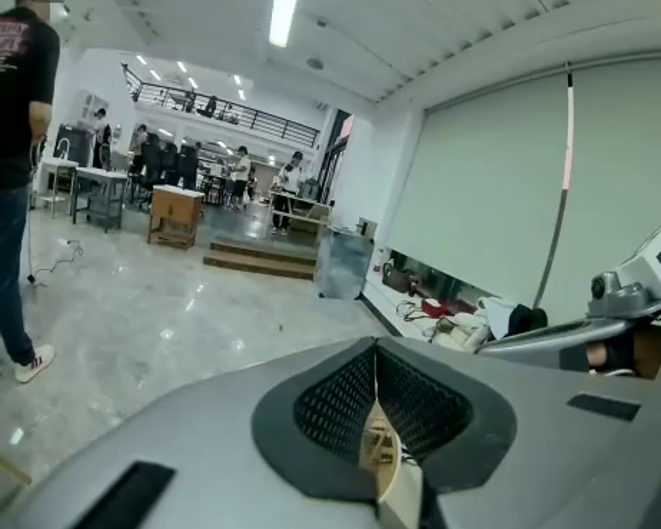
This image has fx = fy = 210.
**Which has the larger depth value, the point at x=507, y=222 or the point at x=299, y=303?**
The point at x=299, y=303

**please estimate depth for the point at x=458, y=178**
1.64 m

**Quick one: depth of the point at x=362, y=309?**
2.46 m

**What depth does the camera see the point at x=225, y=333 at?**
1.55 m

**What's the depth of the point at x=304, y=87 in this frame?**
2.61 m

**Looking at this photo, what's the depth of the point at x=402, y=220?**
2.34 m

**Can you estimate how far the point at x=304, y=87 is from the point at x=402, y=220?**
2.48 m

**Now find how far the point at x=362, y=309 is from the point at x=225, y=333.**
1.45 m

